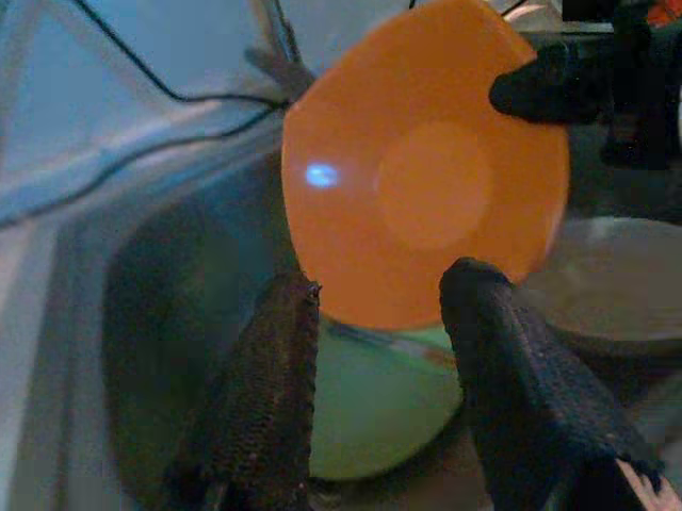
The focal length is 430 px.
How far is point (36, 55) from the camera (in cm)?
35.3
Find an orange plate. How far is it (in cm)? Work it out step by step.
Location: (408, 178)
Edge pixels: (289, 221), (530, 123)
Apparent size = sqrt((530 - 289)^2 + (221 - 123)^2) = 260 px
Physical size: about 17.3 cm
Depth = focal length * physical size / apparent size = 430 * 17.3 / 260 = 28.6 cm
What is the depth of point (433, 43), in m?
0.25
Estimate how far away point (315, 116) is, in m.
0.31
